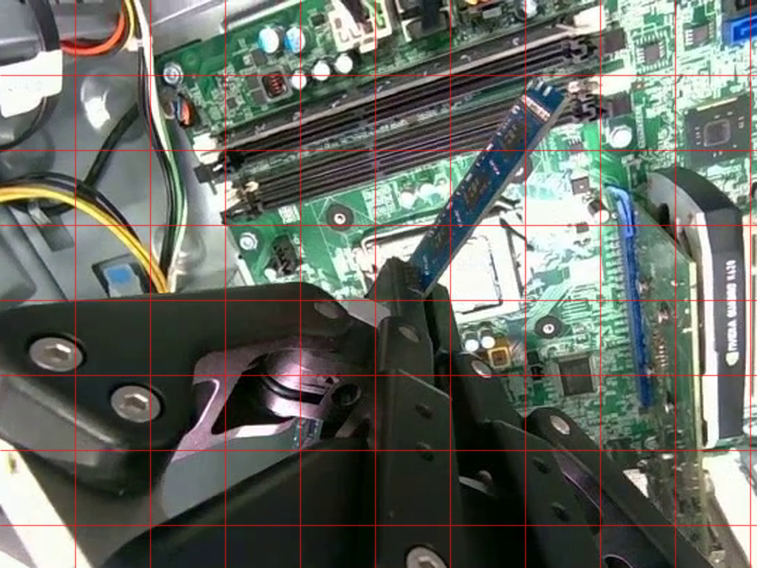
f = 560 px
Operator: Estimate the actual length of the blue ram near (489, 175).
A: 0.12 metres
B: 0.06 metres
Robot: B
